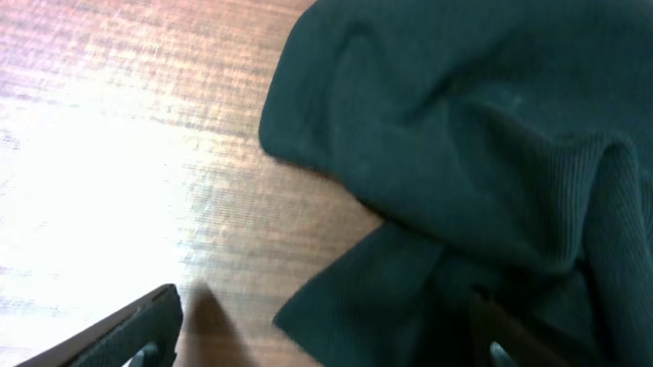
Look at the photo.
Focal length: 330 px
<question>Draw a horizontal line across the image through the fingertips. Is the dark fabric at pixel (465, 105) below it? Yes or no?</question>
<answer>no</answer>
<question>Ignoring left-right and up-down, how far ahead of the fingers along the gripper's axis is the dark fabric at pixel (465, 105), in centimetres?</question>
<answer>5.0 centimetres</answer>
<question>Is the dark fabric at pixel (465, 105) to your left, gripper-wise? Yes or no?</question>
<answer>no</answer>
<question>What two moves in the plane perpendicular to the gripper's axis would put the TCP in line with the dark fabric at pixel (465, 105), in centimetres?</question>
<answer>right 5.1 centimetres, then up 4.5 centimetres</answer>
